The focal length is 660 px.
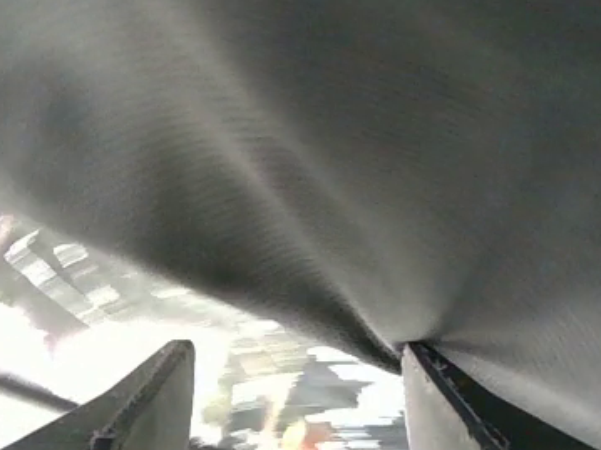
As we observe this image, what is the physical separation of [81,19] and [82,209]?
60 mm

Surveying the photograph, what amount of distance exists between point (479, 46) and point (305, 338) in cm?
9.8

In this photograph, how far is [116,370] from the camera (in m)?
0.254

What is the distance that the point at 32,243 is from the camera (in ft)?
0.603

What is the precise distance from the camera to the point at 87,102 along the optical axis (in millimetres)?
127

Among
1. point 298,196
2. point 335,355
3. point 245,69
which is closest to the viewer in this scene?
point 245,69

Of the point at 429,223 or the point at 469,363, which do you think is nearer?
the point at 429,223

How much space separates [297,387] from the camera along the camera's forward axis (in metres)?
0.195

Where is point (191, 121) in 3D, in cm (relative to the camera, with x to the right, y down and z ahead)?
(-1.9, -1.8, 11.9)

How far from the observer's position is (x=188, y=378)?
0.139m

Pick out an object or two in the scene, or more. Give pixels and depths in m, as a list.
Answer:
- cloth (432, 111): 0.097 m

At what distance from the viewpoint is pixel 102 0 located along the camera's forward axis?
104 millimetres

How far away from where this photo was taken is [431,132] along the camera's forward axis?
0.329 feet

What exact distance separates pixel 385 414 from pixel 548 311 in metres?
0.078

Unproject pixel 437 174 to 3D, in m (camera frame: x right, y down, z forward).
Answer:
(0.022, -0.008, 0.107)

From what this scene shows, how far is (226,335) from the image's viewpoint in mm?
185

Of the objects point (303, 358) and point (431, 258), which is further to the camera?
point (303, 358)
